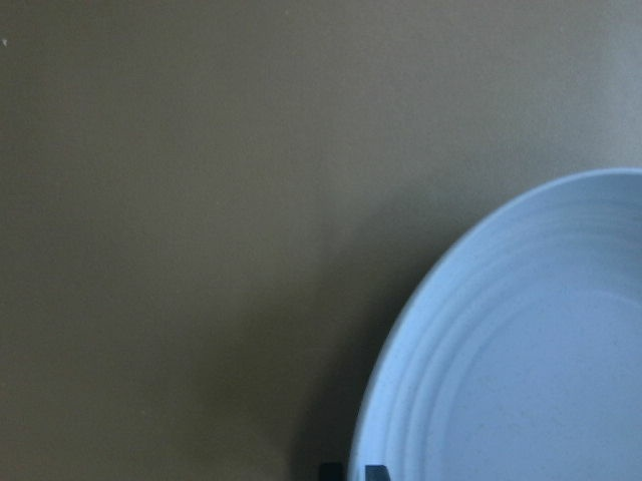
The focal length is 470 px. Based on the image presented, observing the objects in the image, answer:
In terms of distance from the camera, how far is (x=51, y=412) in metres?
0.149

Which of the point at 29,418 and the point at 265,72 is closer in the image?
the point at 29,418

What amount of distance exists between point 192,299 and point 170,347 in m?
0.018

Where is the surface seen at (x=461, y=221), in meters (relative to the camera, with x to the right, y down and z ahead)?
(0.056, -0.009, 0.187)

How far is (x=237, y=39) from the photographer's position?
0.171 m

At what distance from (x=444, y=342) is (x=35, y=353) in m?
0.140

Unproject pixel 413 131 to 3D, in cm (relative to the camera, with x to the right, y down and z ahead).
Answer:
(3.7, -4.4, 18.5)

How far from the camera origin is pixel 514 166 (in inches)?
7.64

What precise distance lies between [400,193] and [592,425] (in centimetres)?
12.2

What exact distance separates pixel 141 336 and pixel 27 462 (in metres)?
0.051

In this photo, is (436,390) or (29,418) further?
(436,390)

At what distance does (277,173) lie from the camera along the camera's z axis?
0.171 m

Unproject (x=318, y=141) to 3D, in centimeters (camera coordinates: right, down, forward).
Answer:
(-0.1, -3.8, 17.6)

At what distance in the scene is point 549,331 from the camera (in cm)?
18.8

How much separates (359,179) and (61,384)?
124 millimetres

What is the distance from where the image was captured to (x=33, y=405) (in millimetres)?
148

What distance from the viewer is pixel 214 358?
16.1 cm

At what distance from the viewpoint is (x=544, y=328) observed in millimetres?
188

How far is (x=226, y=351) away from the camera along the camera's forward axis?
162 millimetres

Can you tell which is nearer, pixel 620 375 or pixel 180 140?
pixel 180 140

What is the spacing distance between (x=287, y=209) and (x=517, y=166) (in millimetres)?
99
